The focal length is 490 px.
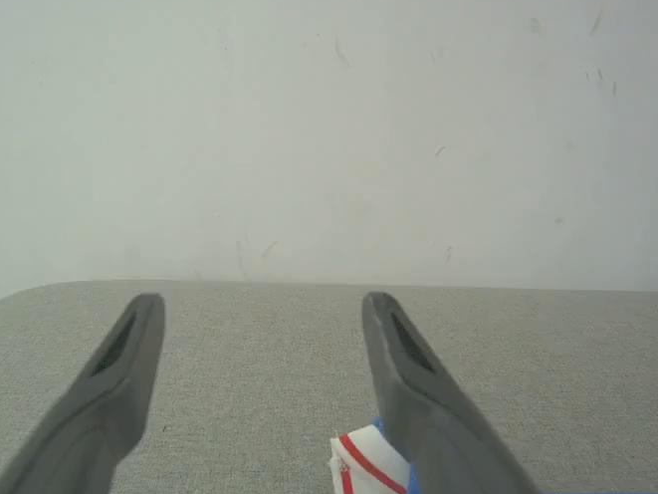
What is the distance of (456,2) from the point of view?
52.1 centimetres

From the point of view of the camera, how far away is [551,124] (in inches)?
22.91

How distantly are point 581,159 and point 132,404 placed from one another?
629 mm

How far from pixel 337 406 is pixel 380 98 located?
1.194 ft

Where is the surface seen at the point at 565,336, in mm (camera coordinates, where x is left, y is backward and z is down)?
(-188, -412, 71)

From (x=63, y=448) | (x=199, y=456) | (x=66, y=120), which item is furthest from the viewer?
(x=66, y=120)

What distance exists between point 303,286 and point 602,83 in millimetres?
399

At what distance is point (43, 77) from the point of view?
541 mm

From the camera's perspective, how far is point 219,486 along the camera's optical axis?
0.27 m

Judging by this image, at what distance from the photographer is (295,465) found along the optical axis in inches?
11.14

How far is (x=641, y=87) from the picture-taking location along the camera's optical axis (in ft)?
1.85

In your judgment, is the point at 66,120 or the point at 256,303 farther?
the point at 66,120

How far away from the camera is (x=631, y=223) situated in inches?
25.16

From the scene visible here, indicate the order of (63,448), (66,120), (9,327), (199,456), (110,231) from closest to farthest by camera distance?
(63,448) → (199,456) → (9,327) → (66,120) → (110,231)

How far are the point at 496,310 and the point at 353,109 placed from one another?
27.1 cm

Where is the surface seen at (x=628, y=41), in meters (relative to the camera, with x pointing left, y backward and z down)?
(-0.318, -0.543, -0.220)

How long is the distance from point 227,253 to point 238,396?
335 millimetres

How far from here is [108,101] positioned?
55.6 centimetres

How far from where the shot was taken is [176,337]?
410mm

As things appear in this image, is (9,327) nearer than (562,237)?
Yes

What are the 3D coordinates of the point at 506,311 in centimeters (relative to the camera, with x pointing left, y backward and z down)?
(-15.5, -45.3, 5.7)

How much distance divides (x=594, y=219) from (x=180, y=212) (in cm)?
51.8

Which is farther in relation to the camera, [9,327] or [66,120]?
[66,120]
